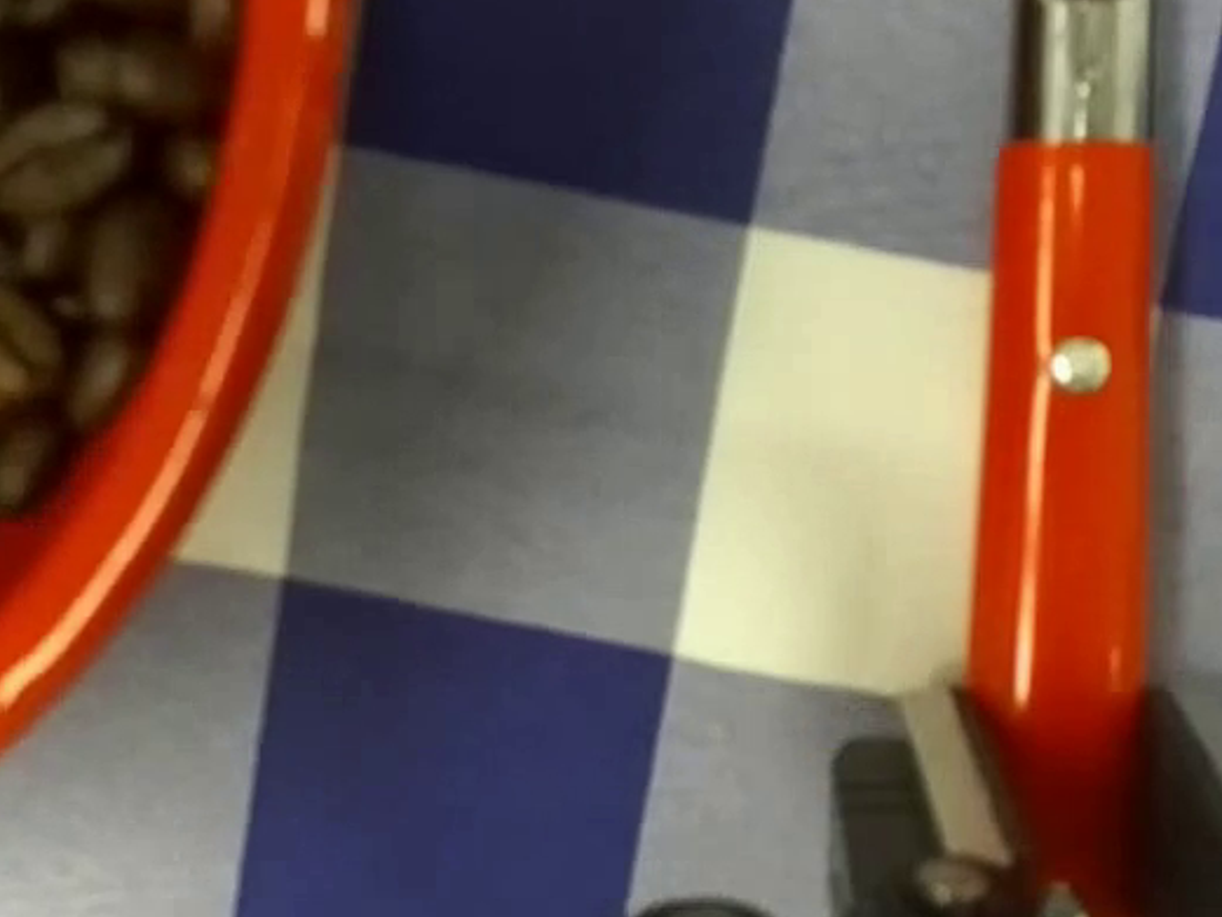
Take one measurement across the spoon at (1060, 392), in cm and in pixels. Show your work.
Real span ≈ 1.5 cm
Edges: (985, 391), (1149, 394)
Apparent span = √((1149 - 985)² + (394 - 391)²) = 164 px
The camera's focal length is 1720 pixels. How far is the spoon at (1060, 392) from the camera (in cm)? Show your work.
Depth = focal length · real span / apparent span = 1720 · 1.5 / 164 = 15.7 cm
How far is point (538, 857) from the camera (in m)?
0.179
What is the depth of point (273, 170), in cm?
11.5
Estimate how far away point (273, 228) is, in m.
0.116
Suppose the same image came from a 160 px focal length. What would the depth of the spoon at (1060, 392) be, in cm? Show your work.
Depth = focal length · real span / apparent span = 160 · 1.5 / 164 = 1.5 cm
